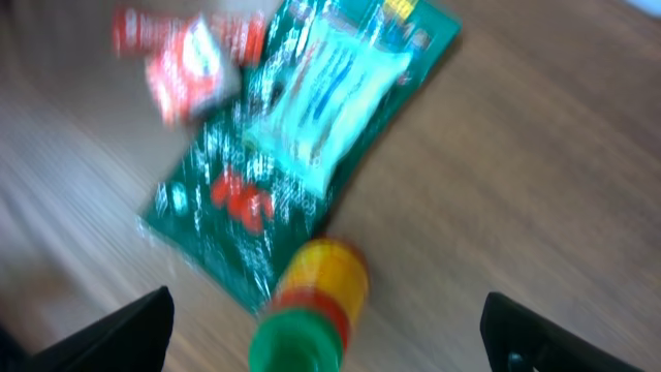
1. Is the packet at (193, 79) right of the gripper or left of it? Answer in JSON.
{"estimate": "left"}
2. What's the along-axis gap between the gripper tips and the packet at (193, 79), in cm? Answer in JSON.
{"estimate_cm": 20.9}
